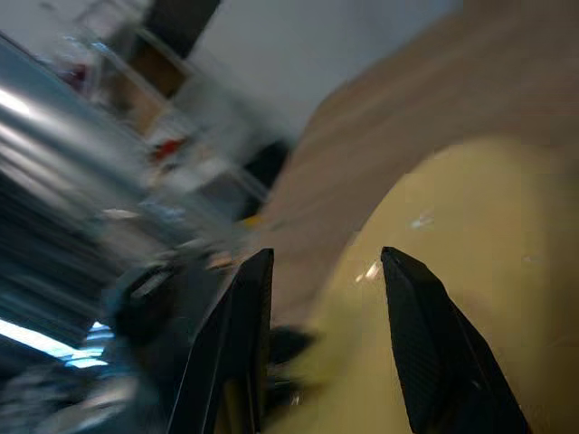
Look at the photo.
Weighing the point at (395, 310) against the point at (435, 389) for camera distance, the nearer is the point at (435, 389).
Weighing the point at (494, 363) against the point at (335, 295) for camera distance, the nearer is the point at (494, 363).
In the real scene, the point at (395, 310) and the point at (481, 382) are separated by 3 cm, point to point.
The camera sees the point at (442, 333) at a depth of 7 cm.
The estimated depth of the point at (481, 382) from the camera is 7 cm.
The distance between the lens and the point at (431, 382) is 7 cm.
